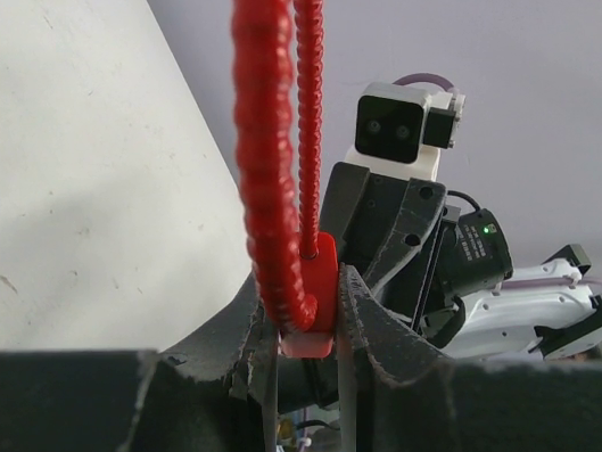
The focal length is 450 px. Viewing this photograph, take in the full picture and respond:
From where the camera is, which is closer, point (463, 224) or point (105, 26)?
point (463, 224)

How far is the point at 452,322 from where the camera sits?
1.223 feet

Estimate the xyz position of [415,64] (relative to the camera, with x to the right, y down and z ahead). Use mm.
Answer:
(182, -256, 697)

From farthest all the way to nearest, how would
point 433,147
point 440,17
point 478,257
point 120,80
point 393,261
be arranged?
1. point 440,17
2. point 120,80
3. point 478,257
4. point 433,147
5. point 393,261

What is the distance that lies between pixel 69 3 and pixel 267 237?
0.51 meters

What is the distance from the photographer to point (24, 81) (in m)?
0.35

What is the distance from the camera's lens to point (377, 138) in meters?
0.28

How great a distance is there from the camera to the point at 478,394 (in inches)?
1.25

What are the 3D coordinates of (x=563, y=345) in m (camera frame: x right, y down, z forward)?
(0.284, 0.129, 0.473)

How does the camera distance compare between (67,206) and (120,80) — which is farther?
(120,80)

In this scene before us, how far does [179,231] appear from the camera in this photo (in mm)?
497

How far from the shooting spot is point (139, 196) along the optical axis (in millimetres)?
447

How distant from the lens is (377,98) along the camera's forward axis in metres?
0.27

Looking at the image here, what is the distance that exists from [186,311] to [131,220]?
0.346ft

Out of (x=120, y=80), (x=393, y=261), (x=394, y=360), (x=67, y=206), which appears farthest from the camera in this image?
(x=120, y=80)

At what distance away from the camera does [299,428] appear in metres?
0.58

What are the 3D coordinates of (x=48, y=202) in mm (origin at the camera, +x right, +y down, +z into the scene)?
(-184, -17, 327)

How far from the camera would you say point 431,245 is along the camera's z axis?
247mm

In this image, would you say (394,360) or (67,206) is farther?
(67,206)

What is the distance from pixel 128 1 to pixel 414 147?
0.51m

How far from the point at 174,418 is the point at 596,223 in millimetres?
887

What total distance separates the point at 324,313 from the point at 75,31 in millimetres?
457

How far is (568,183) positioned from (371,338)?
79.3 centimetres
